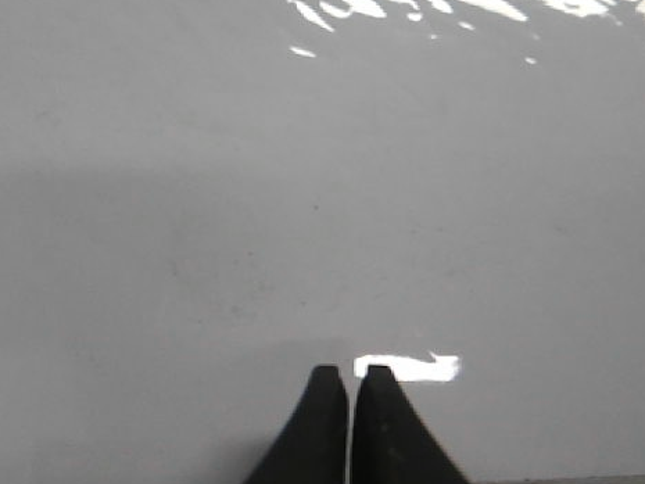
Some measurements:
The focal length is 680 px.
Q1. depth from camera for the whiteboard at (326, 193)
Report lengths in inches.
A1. About 6.2 in.

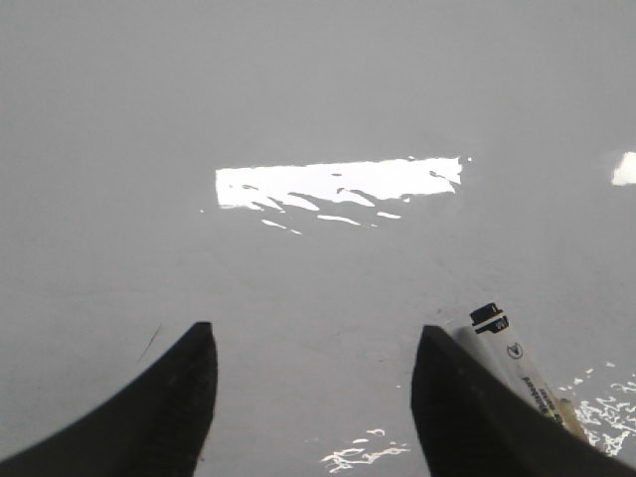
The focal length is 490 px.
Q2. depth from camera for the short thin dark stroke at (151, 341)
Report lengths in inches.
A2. About 8.3 in.

